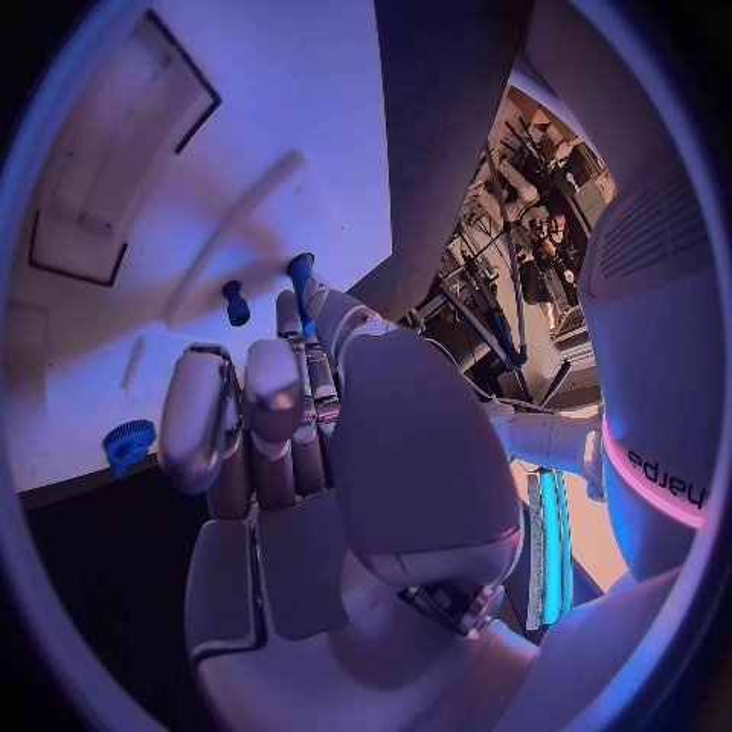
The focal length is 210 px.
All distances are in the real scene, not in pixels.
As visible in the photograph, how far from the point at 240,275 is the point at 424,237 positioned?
245 mm

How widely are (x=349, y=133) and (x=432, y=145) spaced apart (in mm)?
84

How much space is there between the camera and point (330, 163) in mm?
93

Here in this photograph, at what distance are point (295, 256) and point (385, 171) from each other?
8.3cm

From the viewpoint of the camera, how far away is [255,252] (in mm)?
107

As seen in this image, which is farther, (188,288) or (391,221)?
(391,221)

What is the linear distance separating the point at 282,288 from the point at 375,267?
13.4cm

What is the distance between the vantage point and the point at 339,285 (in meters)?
0.218

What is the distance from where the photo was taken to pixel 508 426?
0.376 m

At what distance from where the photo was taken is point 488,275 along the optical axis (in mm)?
1315

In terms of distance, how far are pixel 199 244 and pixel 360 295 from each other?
0.227 m

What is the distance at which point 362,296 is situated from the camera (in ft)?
0.972

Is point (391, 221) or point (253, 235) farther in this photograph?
point (391, 221)

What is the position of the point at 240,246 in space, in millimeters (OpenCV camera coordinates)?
(-66, -52, 95)

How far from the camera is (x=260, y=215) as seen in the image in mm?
90

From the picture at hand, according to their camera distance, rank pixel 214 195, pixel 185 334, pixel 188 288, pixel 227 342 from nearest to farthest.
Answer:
pixel 214 195, pixel 188 288, pixel 185 334, pixel 227 342

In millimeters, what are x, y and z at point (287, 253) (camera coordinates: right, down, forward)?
(-50, -60, 127)

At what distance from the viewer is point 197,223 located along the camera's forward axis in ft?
0.230

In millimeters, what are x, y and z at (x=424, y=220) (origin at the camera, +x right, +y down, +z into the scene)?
(79, -141, 221)

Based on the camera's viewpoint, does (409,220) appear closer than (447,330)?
Yes

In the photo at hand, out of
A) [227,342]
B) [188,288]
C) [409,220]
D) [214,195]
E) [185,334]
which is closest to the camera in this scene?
[214,195]

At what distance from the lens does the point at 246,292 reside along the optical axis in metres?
0.126
